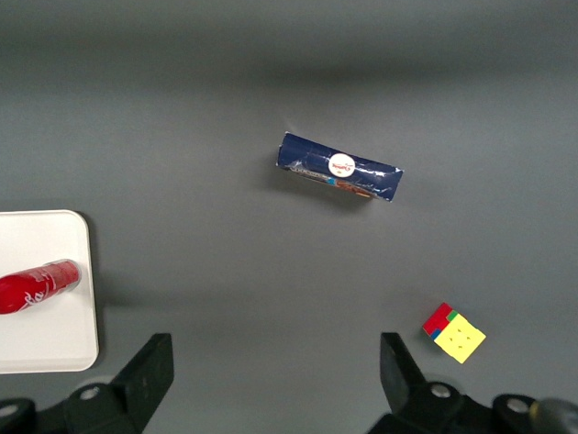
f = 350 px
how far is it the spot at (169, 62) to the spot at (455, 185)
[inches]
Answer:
18.6 inches.
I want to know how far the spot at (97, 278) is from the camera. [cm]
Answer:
56.6 centimetres.
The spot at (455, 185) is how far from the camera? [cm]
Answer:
53.7 centimetres.
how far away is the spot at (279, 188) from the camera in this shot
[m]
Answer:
0.545 metres.
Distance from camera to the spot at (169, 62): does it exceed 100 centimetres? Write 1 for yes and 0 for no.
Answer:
0
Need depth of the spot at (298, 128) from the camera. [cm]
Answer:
53.5 centimetres.
